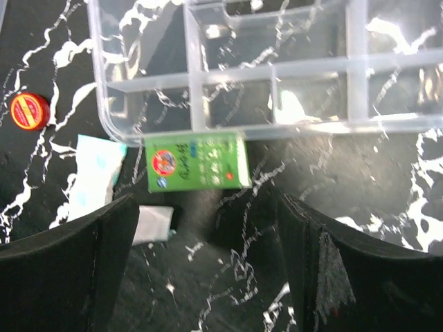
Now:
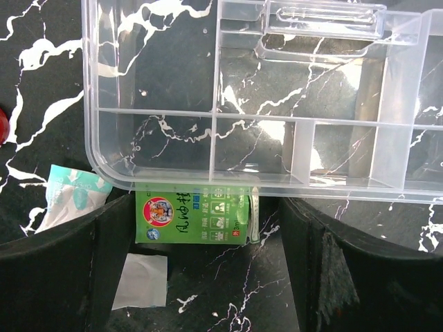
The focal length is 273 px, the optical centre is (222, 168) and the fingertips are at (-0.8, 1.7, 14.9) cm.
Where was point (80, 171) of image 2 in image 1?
[100, 140]
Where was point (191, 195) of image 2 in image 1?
[188, 146]
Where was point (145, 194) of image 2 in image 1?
[152, 148]
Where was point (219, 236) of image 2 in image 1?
[215, 179]
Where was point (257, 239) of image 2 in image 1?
[249, 185]
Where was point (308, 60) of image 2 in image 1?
[274, 21]
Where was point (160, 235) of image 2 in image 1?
[168, 183]
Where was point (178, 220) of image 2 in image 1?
[180, 168]
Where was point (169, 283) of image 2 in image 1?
[176, 230]
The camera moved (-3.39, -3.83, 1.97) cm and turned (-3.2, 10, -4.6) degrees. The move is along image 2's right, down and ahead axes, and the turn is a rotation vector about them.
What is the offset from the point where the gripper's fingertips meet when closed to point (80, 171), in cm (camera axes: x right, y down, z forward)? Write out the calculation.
Match in image 1: (100, 140)
Lens distortion: small
Without the rotation = (100, 140) rotated by (3.2, -10, 4.6) degrees = (40, 108)
Parallax in y = 108 - 171 = -63 px
Pixels from centre = 108 - 168 = -60 px
Depth = (focal length × move down - pixels from centre × move ahead) / parallax = (273 × (-3.83) - (-60) × 1.97) / (-63) = (-1045.59 - (-118.2)) / (-63) = -927.39 / (-63) = 14.7 cm
Right of the camera = (x - centre x) × depth / focal length = (80 - 222) × 14.7 / 273 = -7.6 cm
Down from the camera = (y - centre y) × depth / focal length = (171 - 168) × 14.7 / 273 = 0.2 cm
From the fingertips = (right, down, depth) - fingertips = (-7.6, 0.2, 14.7) - (-0.8, 1.7, 14.9) = (-6.8, -1.5, -0.2) cm
Between the fingers? no
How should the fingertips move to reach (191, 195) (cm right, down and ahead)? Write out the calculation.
Match in image 1: (188, 146)
Lens distortion: small
Without the rotation = (188, 146) rotated by (3.2, -10, 4.6) degrees = (140, 125)
Parallax in y = 125 - 195 = -70 px
Pixels from centre = 125 - 168 = -43 px
Depth = (focal length × move down - pixels from centre × move ahead) / parallax = (273 × (-3.83) - (-43) × 1.97) / (-70) = (-1045.59 - (-84.71)) / (-70) = -960.88 / (-70) = 13.7 cm
Right of the camera = (x - centre x) × depth / focal length = (191 - 222) × 13.7 / 273 = -1.6 cm
Down from the camera = (y - centre y) × depth / focal length = (195 - 168) × 13.7 / 273 = 1.4 cm
From the fingertips = (right, down, depth) - fingertips = (-1.6, 1.4, 13.7) - (-0.8, 1.7, 14.9) = (-0.8, -0.3, -1.2) cm
Between the fingers? maybe
